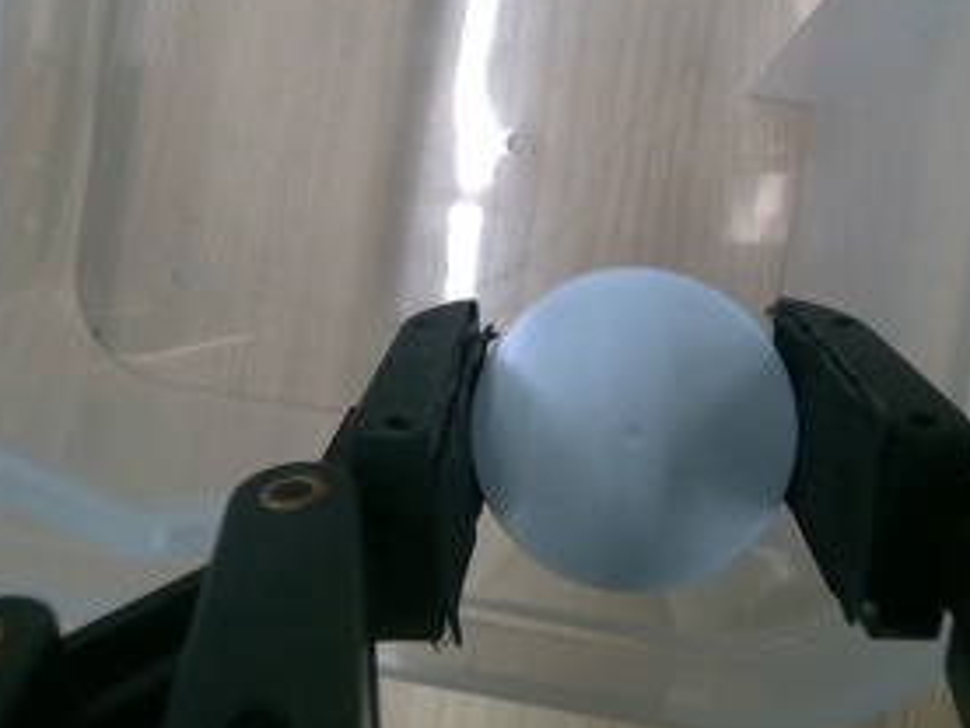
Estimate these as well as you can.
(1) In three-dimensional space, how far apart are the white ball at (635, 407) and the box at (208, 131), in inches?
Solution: approximately 5.9in
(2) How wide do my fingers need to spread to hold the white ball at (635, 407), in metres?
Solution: approximately 0.037m
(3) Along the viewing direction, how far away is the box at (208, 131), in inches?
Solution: approximately 7.4in
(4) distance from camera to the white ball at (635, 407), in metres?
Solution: approximately 0.086m
